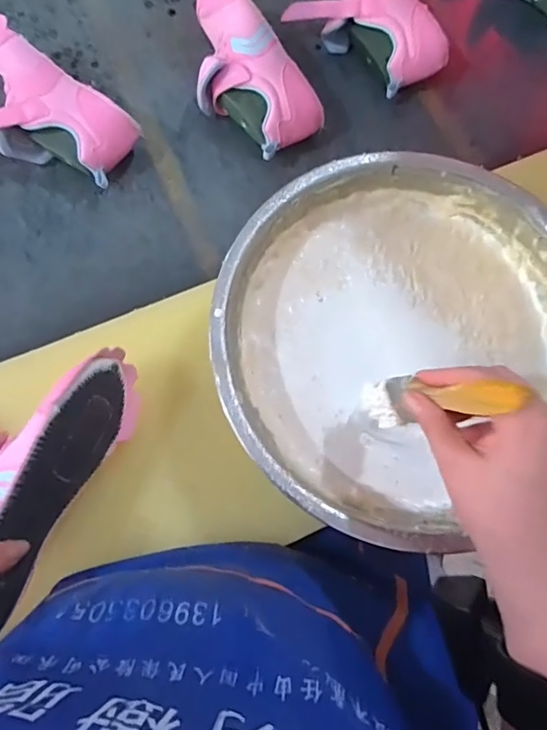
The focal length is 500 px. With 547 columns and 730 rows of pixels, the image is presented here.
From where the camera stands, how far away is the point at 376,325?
1.563 ft

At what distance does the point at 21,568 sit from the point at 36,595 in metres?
0.048

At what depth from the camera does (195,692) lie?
0.879 ft

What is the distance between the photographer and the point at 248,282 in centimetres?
45.9

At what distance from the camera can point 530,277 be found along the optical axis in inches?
19.00

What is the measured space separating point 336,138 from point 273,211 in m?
0.249

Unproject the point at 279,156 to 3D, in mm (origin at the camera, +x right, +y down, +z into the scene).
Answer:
(8, -262, 609)

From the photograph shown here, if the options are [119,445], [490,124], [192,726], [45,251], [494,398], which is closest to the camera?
[192,726]

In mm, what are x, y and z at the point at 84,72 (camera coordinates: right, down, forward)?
(-250, -387, 629)

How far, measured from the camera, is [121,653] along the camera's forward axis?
297mm

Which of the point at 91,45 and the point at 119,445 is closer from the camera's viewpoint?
the point at 119,445

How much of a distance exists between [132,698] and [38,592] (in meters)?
0.215

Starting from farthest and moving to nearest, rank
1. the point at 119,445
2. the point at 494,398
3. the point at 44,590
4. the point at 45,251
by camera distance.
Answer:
the point at 45,251, the point at 119,445, the point at 44,590, the point at 494,398

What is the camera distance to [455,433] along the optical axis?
316mm

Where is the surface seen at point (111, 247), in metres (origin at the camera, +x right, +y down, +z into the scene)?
(-0.190, -0.138, 0.573)

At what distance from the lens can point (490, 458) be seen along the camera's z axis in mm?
294

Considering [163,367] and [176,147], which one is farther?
[176,147]

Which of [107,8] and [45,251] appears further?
[107,8]

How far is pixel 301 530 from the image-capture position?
0.470 m

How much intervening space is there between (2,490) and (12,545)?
41mm

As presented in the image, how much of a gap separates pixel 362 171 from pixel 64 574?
0.444 m

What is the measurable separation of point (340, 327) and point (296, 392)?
76mm

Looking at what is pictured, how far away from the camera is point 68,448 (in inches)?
16.01
